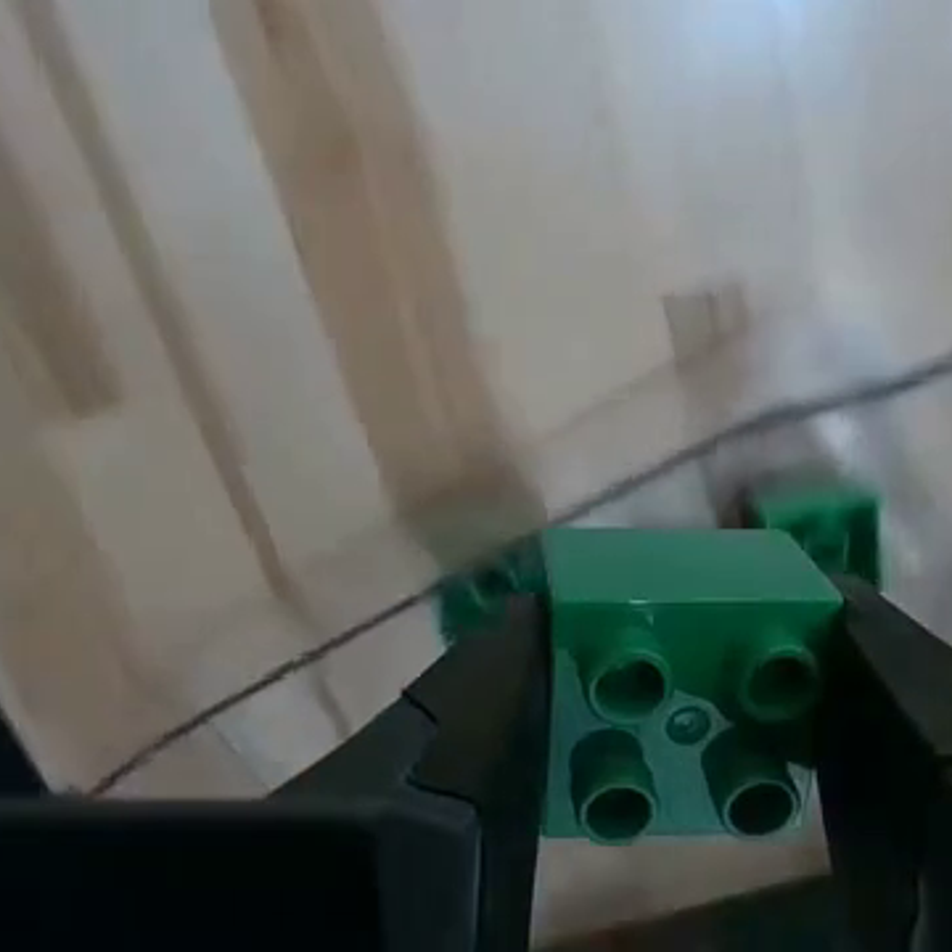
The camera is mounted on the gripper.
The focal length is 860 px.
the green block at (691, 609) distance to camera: 0.088 metres
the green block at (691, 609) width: 0.027 metres
